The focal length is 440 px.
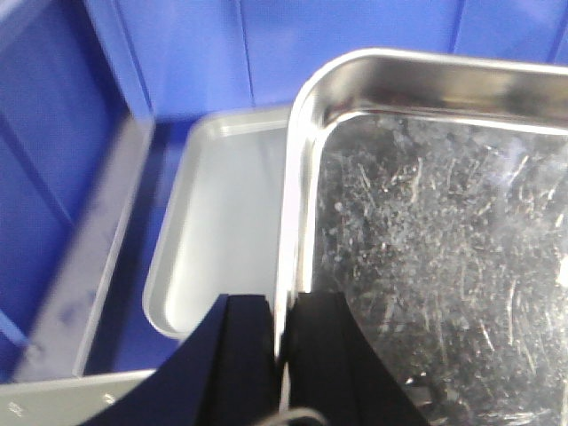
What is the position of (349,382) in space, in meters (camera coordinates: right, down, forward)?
(0.013, 0.032, 0.075)

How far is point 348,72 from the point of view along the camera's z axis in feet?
0.590

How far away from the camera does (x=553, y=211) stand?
0.187m

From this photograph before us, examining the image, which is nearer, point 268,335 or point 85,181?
point 268,335

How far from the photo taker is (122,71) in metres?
0.403

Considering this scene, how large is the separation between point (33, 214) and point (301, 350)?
28.7 cm

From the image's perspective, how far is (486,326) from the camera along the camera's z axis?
0.542 ft

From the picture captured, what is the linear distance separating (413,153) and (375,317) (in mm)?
74

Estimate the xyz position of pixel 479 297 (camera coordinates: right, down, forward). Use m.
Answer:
(0.079, 0.040, 0.170)

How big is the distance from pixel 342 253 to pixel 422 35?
1.011 ft

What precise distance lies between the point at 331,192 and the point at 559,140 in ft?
0.349

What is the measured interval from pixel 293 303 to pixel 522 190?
0.447 ft

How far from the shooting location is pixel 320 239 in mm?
175

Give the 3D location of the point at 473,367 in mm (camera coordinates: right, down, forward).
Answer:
(71, 62, 158)

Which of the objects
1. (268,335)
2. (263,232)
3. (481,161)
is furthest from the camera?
(263,232)

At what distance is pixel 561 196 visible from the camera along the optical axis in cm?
18.8

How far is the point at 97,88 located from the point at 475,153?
0.362 metres

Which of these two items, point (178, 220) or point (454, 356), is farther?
point (178, 220)

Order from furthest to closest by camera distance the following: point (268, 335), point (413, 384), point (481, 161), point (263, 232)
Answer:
point (263, 232) → point (481, 161) → point (413, 384) → point (268, 335)

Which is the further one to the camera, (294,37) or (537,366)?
(294,37)

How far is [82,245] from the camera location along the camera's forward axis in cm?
33.2

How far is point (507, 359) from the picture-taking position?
16.0cm

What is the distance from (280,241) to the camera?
0.496ft
